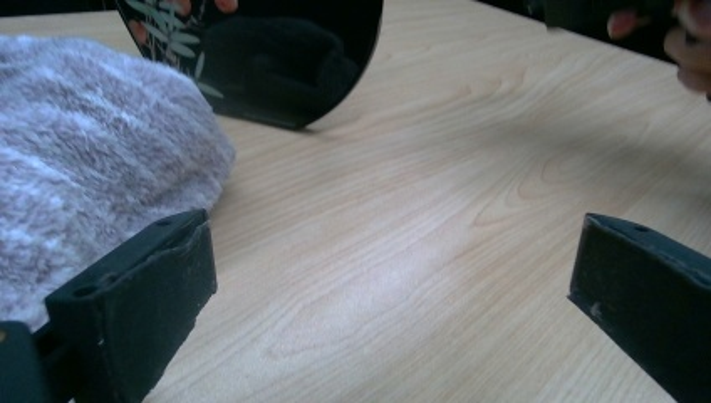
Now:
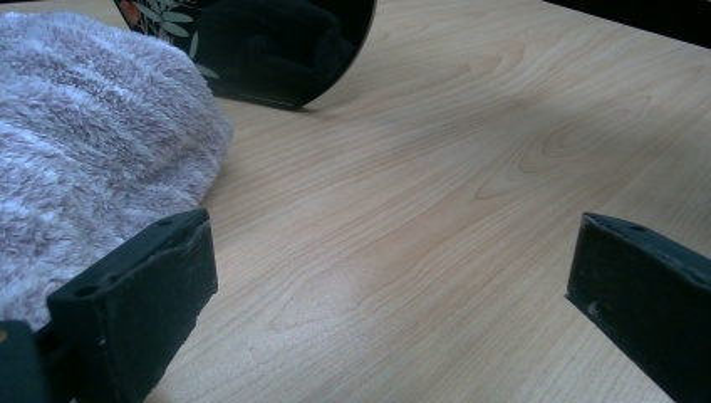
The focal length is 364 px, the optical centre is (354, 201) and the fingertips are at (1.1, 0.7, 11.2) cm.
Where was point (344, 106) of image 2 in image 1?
[346, 127]
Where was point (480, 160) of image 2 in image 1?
[479, 185]
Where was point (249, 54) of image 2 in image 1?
[253, 73]
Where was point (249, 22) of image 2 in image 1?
[254, 43]
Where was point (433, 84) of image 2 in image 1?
[434, 106]
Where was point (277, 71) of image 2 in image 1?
[281, 91]
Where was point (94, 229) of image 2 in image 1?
[96, 253]
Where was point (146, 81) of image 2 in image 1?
[153, 108]
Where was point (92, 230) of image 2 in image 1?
[93, 254]
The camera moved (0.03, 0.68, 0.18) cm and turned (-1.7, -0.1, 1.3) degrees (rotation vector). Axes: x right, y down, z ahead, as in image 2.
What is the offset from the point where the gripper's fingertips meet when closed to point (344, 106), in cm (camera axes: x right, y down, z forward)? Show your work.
Match in image 1: (346, 127)
Lens distortion: small
Without the rotation = (346, 127) rotated by (1.7, 0.1, -1.3) degrees = (345, 116)
Disparity in y = 116 - 106 = 10 px
Pixels from centre = 116 - 201 = -85 px
Depth = (focal length × move down - pixels from centre × move ahead) / disparity = (364 × 0.68 - (-85) × 0.18) / 10 = (247.52 - (-15.3)) / 10 = 262.82 / 10 = 26.3 cm
Right of the camera = (x - centre x) × depth / focal length = (344 - 354) × 26.3 / 364 = -0.7 cm
Down from the camera = (y - centre y) × depth / focal length = (106 - 201) × 26.3 / 364 = -6.9 cm
Offset = (right, down, depth) - fingertips = (-0.7, -6.9, 26.3) - (1.1, 0.7, 11.2) = (-1.8, -7.6, 15.1) cm
If I closed now, would that point be between the fingertips? no
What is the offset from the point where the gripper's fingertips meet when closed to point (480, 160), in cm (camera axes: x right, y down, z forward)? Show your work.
Match in image 1: (479, 185)
Lens distortion: small
Without the rotation = (479, 185) rotated by (1.7, 0.1, -1.3) degrees = (479, 171)
Disparity in y = 171 - 160 = 11 px
Pixels from centre = 171 - 201 = -30 px
Depth = (focal length × move down - pixels from centre × move ahead) / disparity = (364 × 0.68 - (-30) × 0.18) / 11 = (247.52 - (-5.4)) / 11 = 252.92 / 11 = 23.0 cm
Right of the camera = (x - centre x) × depth / focal length = (480 - 354) × 23.0 / 364 = 8.0 cm
Down from the camera = (y - centre y) × depth / focal length = (160 - 201) × 23.0 / 364 = -2.6 cm
Offset = (right, down, depth) - fingertips = (8.0, -2.6, 23.0) - (1.1, 0.7, 11.2) = (6.9, -3.3, 11.8) cm
If I closed now, would that point be between the fingertips? no
